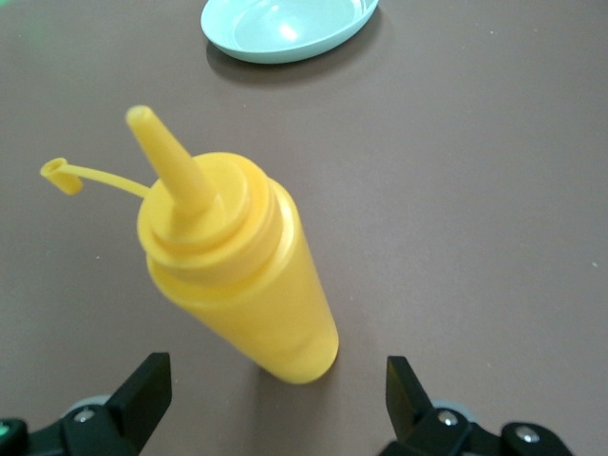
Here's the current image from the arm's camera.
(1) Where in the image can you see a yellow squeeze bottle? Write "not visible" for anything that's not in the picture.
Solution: (x=237, y=276)
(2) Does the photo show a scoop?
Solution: No.
